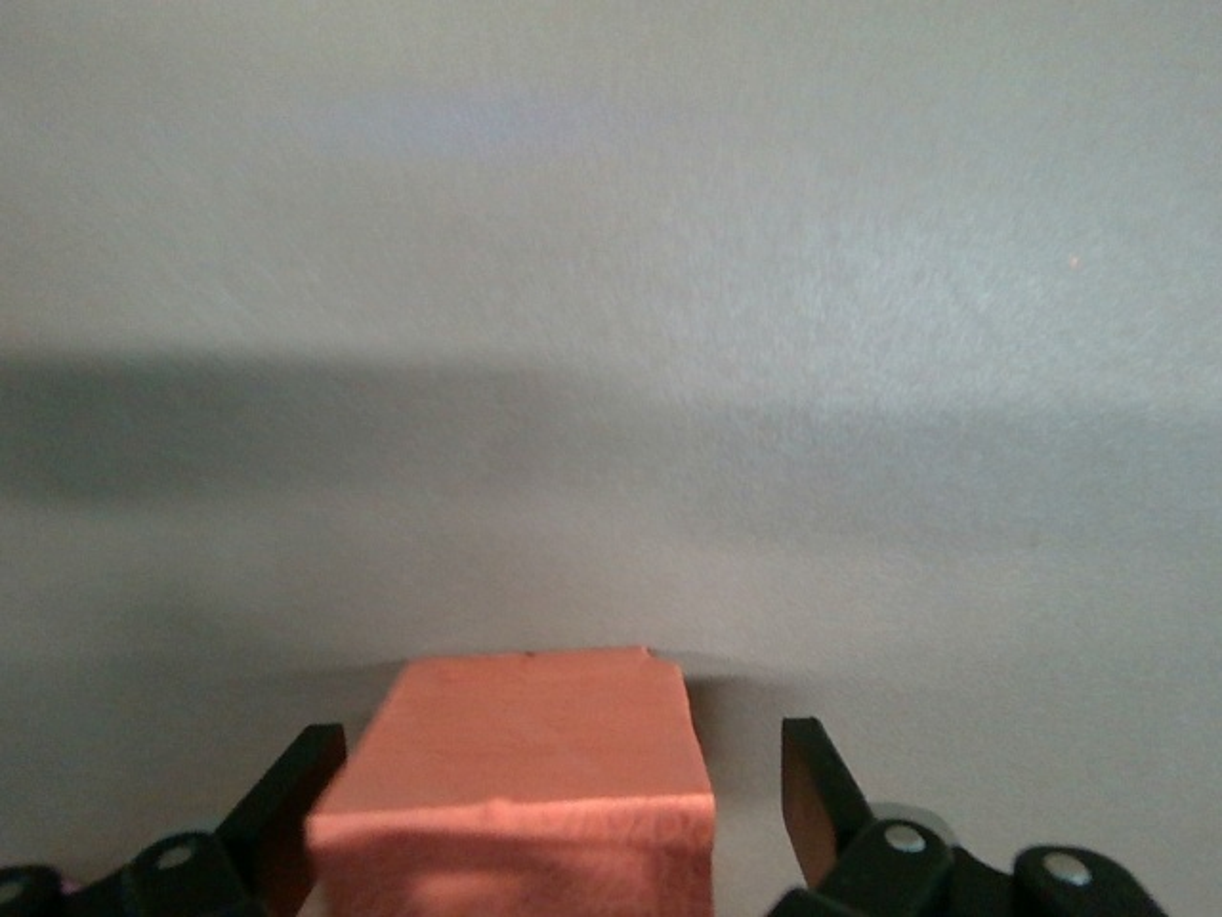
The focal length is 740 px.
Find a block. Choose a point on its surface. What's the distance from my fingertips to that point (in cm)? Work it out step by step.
Where the fingertips would meet: pixel (566, 730), depth ≈ 16.4 cm
Block: pixel (516, 784), depth ≈ 11.3 cm
Forward = object depth - fingertip depth = 11.3 - 16.4 = -5.1 cm
Right of the fingertips ≈ -0.4 cm
Down from the fingertips ≈ -1.0 cm
Distance = √(forward² + right² + down²) = √((-5.1)² + (-0.4)² + (-1.0)²) = 5.2 cm
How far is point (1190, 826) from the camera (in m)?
0.179
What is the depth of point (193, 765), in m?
0.165
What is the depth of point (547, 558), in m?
0.163
